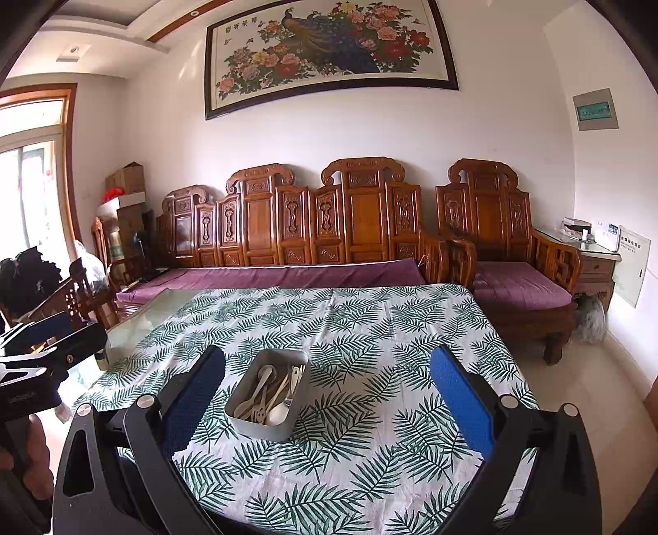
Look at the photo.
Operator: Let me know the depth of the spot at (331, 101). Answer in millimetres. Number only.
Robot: 1365
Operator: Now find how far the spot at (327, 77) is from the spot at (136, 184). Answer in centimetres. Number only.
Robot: 184.4
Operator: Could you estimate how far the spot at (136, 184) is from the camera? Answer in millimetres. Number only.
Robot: 1704
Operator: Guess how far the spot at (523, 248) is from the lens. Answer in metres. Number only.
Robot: 1.299
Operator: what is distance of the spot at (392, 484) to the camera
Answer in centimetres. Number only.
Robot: 27.9
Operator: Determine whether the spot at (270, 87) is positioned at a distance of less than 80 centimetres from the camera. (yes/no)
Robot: No
